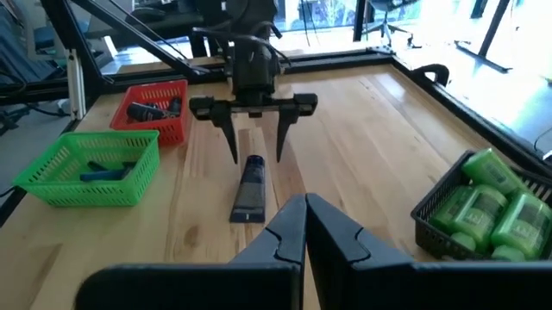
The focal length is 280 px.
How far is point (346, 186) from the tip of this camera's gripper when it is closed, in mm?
295

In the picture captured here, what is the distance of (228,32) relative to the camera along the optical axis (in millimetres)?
349

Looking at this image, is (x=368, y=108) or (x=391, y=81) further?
(x=391, y=81)

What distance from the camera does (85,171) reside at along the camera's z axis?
17.12 inches

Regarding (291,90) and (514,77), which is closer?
(291,90)

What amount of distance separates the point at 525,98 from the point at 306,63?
2.434m

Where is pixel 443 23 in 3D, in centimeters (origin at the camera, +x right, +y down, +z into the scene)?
(207.3, -167.8, 353.5)

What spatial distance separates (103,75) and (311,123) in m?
0.499

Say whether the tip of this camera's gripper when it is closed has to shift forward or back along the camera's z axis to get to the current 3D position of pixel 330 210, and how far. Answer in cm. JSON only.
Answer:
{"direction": "back", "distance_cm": 2.2}

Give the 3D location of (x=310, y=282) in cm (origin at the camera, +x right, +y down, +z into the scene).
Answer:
(3.0, 13.3, 28.8)

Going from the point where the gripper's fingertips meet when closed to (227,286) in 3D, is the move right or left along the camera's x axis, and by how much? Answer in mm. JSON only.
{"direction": "left", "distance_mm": 17}

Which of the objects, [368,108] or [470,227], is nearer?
[470,227]

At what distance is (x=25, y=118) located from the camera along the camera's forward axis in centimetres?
227.9

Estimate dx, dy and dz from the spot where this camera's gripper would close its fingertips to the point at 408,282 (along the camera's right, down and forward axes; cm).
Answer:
(0.6, -0.2, -7.3)

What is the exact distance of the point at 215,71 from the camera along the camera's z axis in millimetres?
668

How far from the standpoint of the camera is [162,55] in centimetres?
62.0

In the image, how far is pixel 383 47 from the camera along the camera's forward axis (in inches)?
30.04

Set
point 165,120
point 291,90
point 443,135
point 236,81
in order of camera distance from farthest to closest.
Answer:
point 291,90 > point 443,135 > point 165,120 > point 236,81

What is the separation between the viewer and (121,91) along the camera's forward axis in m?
0.650

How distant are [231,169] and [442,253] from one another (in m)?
0.294

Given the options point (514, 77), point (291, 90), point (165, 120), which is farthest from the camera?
point (514, 77)

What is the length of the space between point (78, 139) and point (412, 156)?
0.518 metres

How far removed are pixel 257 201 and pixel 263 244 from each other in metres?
0.302

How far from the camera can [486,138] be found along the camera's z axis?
0.461 m

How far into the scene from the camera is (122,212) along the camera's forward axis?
37.1 centimetres

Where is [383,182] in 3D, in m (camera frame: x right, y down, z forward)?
(0.144, 0.041, 0.395)

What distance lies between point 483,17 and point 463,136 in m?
4.262
